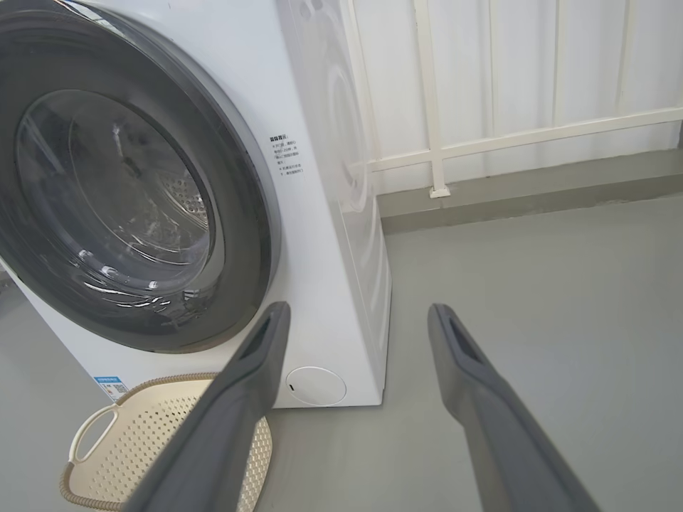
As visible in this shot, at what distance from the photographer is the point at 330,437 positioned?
1.948 ft

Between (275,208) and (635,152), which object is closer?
(275,208)

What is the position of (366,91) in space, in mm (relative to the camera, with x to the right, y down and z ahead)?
(75, -505, 1062)

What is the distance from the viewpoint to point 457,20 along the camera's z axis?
985 mm

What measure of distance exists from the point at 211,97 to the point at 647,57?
1272mm

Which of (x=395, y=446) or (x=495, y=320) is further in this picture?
(x=495, y=320)

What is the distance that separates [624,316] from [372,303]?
0.505m

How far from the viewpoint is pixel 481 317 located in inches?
30.39

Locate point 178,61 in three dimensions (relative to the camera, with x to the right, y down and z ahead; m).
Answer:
(-0.163, -0.196, 0.347)

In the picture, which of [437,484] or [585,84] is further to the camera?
[585,84]

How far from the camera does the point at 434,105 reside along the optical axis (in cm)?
104.7

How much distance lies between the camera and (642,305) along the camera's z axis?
0.677 metres

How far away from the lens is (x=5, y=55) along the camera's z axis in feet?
1.223

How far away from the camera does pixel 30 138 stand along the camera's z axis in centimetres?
45.3

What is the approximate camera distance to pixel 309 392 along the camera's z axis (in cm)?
60.6

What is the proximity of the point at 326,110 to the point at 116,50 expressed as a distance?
237 millimetres

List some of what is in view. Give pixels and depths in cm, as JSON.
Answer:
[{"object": "white railing", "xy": [533, 135], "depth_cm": 107.6}]

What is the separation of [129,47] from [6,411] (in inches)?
38.99
